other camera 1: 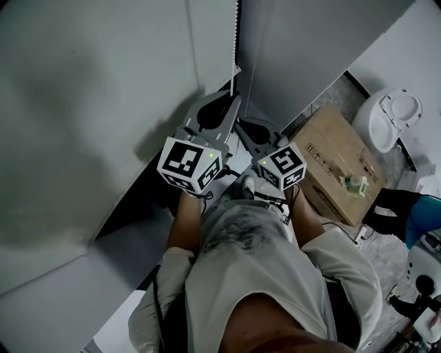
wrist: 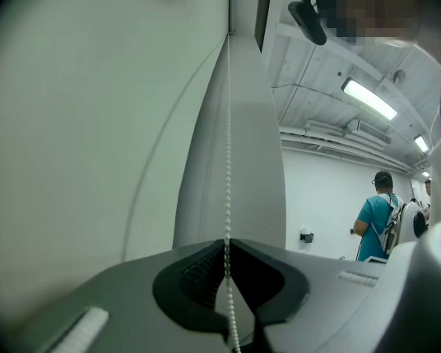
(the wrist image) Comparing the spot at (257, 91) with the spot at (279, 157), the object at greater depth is the spot at (257, 91).
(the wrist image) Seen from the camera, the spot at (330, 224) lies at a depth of 157.4 cm.
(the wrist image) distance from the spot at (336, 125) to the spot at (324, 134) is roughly 44.9 cm
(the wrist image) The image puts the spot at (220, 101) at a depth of 34.6 cm.
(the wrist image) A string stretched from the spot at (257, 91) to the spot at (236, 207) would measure 37.8 cm.
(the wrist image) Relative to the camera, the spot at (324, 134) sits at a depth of 162.3 cm.
